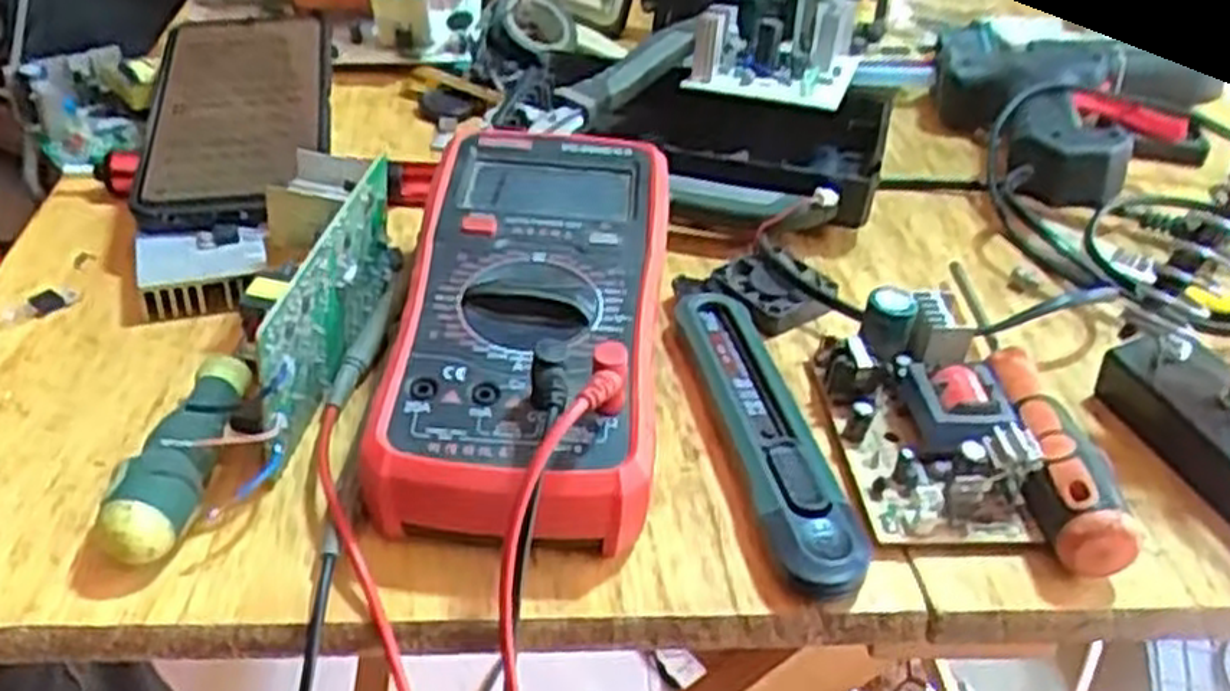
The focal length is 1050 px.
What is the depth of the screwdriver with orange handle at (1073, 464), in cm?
37.2
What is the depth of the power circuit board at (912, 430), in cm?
35.8
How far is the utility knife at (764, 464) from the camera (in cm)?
36.2
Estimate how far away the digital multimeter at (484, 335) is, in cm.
36.7
